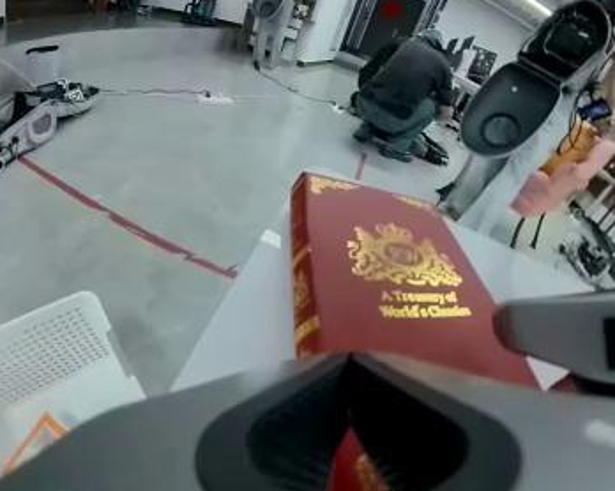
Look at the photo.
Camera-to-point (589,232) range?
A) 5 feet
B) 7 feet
B

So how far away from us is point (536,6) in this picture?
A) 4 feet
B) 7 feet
B

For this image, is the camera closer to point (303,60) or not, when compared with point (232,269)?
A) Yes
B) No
B

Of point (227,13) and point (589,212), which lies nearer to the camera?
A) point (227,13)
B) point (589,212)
B

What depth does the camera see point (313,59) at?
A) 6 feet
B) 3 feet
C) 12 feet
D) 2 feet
C

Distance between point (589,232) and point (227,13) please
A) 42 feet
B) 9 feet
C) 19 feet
C

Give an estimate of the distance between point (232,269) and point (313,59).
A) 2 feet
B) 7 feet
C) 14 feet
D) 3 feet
C

